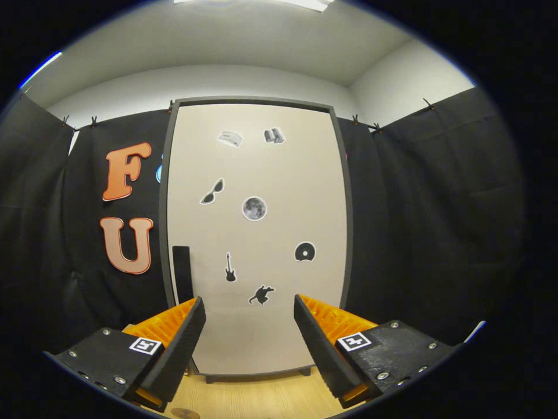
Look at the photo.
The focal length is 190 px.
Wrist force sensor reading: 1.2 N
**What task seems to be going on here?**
The gripper seems to be facing or approaching the door-like panel, perhaps to open it, but it isn't touching anything yet.

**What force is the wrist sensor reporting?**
The wrist force sensor is reporting 1.2 N.

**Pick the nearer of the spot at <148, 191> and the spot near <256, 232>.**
The spot near <256, 232>

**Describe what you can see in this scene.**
A two-fingered gripper points towards a tall beige panel with a dark frame, which has black, white and grey stickers on it, including a guitar and a moon. Dark curtains hang on both sides, with large letters F and U on the left one. The walls and ceiling above are pale, and a light wood-coloured surface shows at the bottom.

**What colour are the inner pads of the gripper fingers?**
The inner pads of the gripper fingers are orange.

